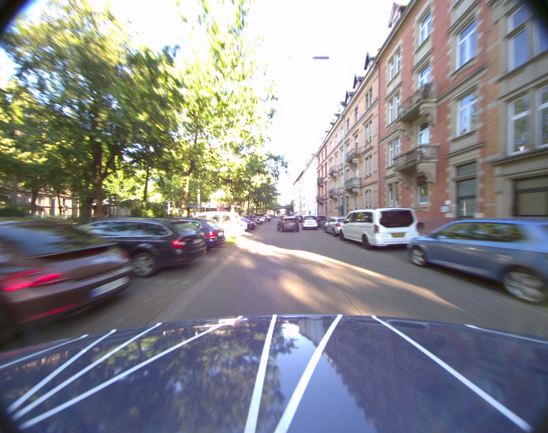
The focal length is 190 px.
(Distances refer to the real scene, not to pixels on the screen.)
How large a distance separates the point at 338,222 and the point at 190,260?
11389 mm

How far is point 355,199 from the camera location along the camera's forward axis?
24553 millimetres

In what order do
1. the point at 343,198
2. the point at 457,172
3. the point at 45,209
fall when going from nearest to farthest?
the point at 457,172, the point at 343,198, the point at 45,209

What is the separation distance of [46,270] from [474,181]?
1513 centimetres

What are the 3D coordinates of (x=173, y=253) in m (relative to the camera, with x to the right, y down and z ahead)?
(-2.54, 0.88, 4.79)

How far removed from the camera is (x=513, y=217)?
8066 mm

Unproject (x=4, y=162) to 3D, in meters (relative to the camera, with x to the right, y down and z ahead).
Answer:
(-15.95, -3.31, 11.36)

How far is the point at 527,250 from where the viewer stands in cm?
334

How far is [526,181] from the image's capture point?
302 inches

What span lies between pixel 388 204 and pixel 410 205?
3077mm

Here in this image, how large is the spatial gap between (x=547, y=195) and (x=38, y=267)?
547 inches

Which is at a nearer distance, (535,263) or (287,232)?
(535,263)

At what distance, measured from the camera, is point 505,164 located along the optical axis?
7.99 meters

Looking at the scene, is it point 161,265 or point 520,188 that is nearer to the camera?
point 161,265

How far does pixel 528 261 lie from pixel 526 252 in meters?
0.18

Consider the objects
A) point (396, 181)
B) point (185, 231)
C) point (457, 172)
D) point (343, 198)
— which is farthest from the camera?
point (343, 198)

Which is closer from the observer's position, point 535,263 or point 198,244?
point 535,263

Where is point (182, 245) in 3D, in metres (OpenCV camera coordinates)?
(-2.38, 0.69, 4.92)

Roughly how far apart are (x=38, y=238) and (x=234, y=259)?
546cm

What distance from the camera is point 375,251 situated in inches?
360

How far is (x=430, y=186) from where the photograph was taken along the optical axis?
40.4ft

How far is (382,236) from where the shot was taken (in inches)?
311

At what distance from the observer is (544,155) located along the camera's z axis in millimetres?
6811
